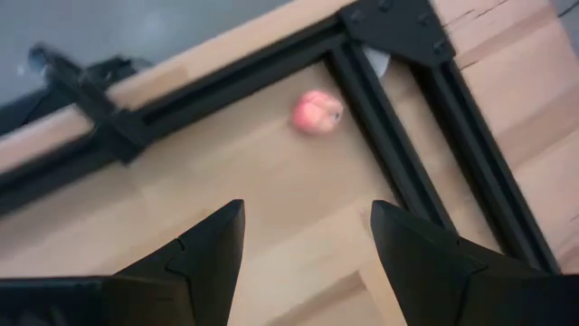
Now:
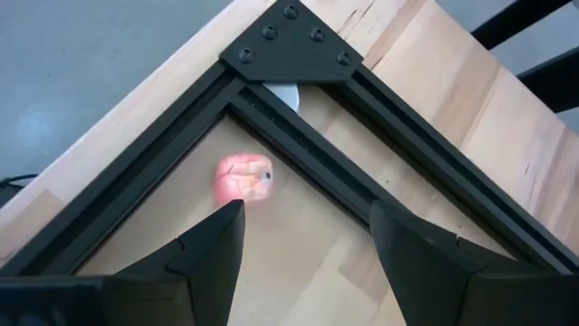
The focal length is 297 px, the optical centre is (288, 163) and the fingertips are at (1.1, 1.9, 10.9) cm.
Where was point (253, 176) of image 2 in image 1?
[326, 111]
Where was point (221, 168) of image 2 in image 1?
[305, 96]
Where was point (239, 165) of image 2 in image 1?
[319, 98]
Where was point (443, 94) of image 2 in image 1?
[523, 117]
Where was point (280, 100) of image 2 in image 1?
[369, 64]
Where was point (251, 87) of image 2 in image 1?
[351, 44]
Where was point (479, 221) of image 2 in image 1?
[497, 233]
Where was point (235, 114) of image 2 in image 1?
[330, 61]
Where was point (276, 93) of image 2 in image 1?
[368, 57]
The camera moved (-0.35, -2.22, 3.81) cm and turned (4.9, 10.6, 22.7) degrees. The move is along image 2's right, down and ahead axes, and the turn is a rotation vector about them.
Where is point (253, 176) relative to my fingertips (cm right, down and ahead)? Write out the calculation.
Match in image 1: (326, 111)
Lens distortion: small
With the camera's turn undone = (326, 111) rotated by (-4.9, -10.6, -22.7) degrees = (254, 137)
Parallax in y = 137 − 176 = -39 px
Pixels from centre = 137 − 163 = -26 px
Depth = (focal length × move down − pixels from centre × move ahead) ÷ parallax = (297 × (-2.22) − (-26) × 3.81) ÷ (-39) = (-659.34 − (-99.06)) ÷ (-39) = -560.28 ÷ (-39) = 14.4 cm
Right of the camera = (x − centre x) × depth ÷ focal length = (253 − 288) × 14.4 ÷ 297 = -1.7 cm
Down from the camera = (y − centre y) × depth ÷ focal length = (176 − 163) × 14.4 ÷ 297 = 0.6 cm
Offset = (right, down, depth) − fingertips = (-1.7, 0.6, 14.4) − (1.1, 1.9, 10.9) = (-2.8, -1.3, 3.5) cm
If I closed now, would that point be between the fingertips? no
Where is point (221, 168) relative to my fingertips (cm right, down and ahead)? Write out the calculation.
Match in image 1: (305, 96)
Lens distortion: small
With the camera's turn undone = (305, 96) rotated by (-4.9, -10.6, -22.7) degrees = (229, 130)
Parallax in y = 130 − 168 = -38 px
Pixels from centre = 130 − 163 = -33 px
Depth = (focal length × move down − pixels from centre × move ahead) ÷ parallax = (297 × (-2.22) − (-33) × 3.81) ÷ (-38) = (-659.34 − (-125.73)) ÷ (-38) = -533.61 ÷ (-38) = 14.0 cm
Right of the camera = (x − centre x) × depth ÷ focal length = (221 − 288) × 14.0 ÷ 297 = -3.2 cm
Down from the camera = (y − centre y) × depth ÷ focal length = (168 − 163) × 14.0 ÷ 297 = 0.2 cm
Offset = (right, down, depth) − fingertips = (-3.2, 0.2, 14.0) − (1.1, 1.9, 10.9) = (-4.3, -1.7, 3.1) cm
If I closed now, would that point be between the fingertips? no
